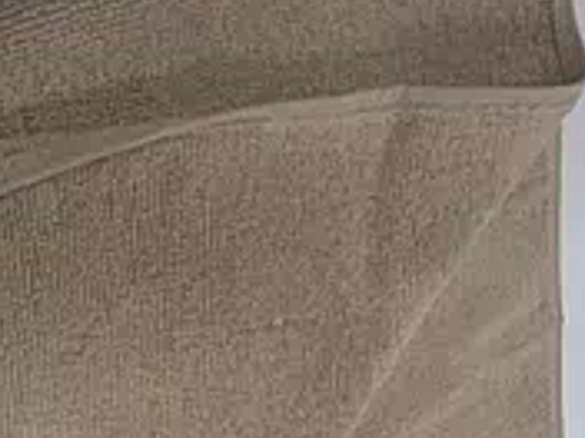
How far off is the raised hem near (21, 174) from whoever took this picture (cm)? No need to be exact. About 20 cm.
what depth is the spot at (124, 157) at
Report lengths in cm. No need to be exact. About 22 cm.
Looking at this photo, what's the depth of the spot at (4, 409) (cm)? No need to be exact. About 22 cm.
